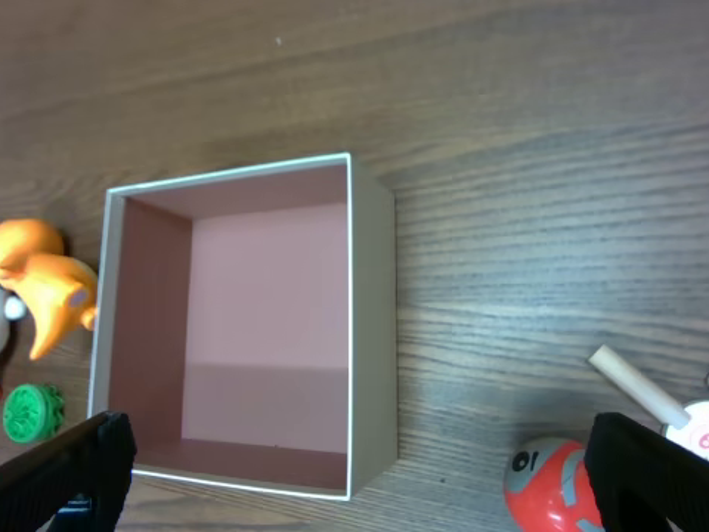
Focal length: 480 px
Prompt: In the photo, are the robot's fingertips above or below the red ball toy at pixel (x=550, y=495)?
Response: above

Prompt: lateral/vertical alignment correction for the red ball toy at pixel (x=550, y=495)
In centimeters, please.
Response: right: 10.0 cm, down: 13.7 cm

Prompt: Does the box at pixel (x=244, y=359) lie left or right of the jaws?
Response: left

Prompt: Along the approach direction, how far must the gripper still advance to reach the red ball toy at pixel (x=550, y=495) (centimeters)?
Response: 10.1 cm

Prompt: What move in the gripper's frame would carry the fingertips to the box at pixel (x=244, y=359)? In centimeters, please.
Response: left: 8.9 cm, down: 15.9 cm, forward: 24.7 cm

